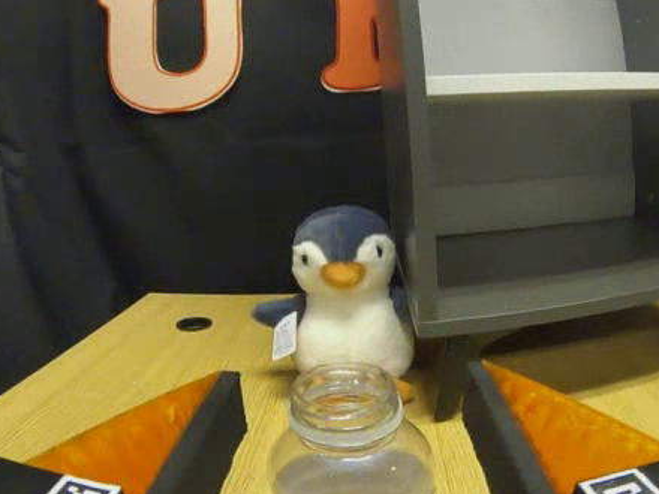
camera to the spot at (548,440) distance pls ~10.6cm
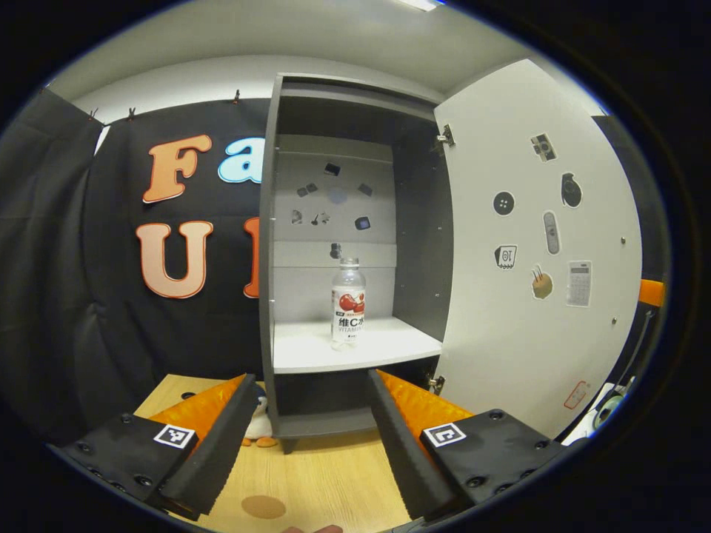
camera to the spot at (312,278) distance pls ~62.4cm
